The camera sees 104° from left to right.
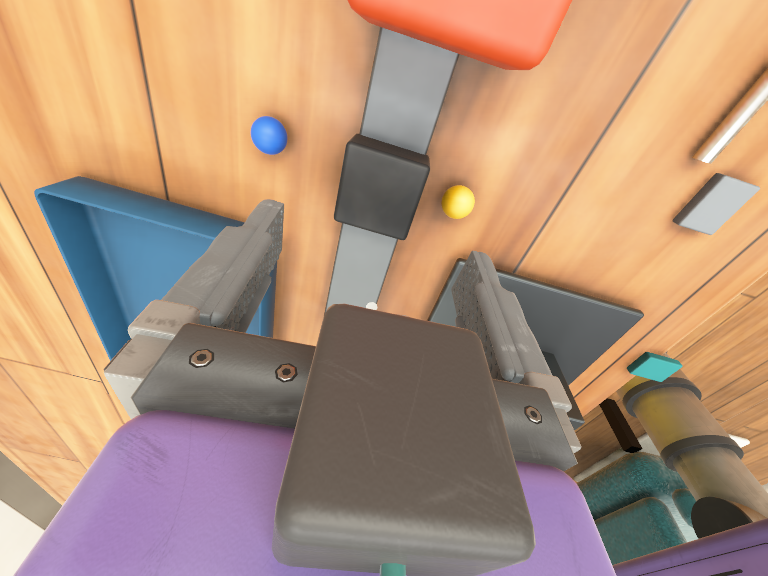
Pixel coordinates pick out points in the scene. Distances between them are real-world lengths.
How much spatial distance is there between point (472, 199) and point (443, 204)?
19 millimetres

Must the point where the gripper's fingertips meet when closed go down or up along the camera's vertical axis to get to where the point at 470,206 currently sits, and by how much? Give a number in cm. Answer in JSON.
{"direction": "up", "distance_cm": 3.4}

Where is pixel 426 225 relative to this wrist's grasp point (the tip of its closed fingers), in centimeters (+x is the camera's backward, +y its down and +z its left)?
(-7.0, -2.7, -3.6)

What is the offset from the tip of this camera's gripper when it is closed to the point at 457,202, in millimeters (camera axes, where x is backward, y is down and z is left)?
(-37, -35, -52)

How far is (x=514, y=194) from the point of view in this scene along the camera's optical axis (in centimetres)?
20.7

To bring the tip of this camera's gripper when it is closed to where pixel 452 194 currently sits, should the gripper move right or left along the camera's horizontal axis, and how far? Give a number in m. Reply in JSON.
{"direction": "right", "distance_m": 0.049}

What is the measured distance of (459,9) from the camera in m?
0.119

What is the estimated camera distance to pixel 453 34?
0.125 meters

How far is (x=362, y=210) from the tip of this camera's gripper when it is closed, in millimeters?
44

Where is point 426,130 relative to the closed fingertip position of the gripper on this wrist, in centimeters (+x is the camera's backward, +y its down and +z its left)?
(-2.4, -7.5, -3.0)

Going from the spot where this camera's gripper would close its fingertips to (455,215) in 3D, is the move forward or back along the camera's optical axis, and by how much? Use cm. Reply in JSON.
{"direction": "forward", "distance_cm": 4.3}

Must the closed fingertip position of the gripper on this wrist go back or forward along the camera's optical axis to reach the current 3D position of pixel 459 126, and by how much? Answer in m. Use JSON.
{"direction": "forward", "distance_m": 0.029}

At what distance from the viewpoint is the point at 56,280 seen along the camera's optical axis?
30.2 cm

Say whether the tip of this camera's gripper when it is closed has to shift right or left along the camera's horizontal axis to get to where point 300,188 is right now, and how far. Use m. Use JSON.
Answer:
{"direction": "left", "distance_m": 0.057}

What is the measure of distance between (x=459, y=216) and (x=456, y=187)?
1.9 centimetres

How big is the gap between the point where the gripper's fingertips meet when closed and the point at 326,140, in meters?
0.095

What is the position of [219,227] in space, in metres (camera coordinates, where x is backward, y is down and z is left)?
(-0.224, -0.045, 0.122)

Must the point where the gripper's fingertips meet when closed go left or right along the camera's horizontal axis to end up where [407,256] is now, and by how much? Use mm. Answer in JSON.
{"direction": "right", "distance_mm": 23}

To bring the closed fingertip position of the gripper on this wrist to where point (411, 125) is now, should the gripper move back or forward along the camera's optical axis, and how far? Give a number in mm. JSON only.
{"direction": "forward", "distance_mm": 23}

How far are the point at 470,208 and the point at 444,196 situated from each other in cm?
1.9
